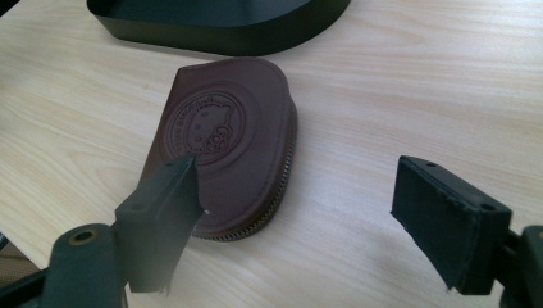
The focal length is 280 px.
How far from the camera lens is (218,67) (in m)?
0.178

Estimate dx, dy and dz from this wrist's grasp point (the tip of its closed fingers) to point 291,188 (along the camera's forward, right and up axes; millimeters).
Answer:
(49, 3, -14)

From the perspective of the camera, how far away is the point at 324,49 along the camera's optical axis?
0.681ft

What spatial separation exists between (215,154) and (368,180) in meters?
0.084

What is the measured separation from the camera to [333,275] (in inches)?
5.27

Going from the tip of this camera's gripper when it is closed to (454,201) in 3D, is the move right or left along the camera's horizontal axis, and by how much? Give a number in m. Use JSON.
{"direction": "right", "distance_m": 0.036}

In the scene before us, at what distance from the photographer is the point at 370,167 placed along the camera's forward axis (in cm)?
15.4

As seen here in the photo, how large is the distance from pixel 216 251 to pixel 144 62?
0.660 feet

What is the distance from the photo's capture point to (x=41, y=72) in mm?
311

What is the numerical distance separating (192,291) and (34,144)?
0.707 ft

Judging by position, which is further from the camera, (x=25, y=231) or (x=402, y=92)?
(x=25, y=231)

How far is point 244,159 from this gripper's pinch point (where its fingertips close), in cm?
3.9

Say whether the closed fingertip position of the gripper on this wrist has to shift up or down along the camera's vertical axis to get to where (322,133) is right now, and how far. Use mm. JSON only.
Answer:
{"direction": "up", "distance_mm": 20}

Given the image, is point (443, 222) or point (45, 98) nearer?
point (443, 222)

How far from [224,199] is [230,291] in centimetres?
4.8

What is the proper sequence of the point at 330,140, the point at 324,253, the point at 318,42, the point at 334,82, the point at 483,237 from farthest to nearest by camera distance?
the point at 318,42, the point at 334,82, the point at 330,140, the point at 324,253, the point at 483,237

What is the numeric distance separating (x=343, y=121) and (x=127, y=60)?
224 mm

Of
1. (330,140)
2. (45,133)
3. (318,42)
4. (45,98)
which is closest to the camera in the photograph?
(330,140)

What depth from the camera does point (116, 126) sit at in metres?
0.230

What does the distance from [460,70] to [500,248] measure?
5.61 inches

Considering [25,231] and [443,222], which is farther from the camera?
[25,231]

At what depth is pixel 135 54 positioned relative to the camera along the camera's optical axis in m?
0.276

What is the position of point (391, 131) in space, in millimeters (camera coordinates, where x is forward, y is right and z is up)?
(161, 70, 13)

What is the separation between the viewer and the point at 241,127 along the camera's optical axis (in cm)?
15.3

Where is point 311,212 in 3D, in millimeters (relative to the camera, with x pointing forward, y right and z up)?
(152, 21, -32)

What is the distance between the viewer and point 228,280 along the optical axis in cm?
14.5

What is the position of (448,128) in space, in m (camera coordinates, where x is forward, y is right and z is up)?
(0.153, 0.098, 0.014)
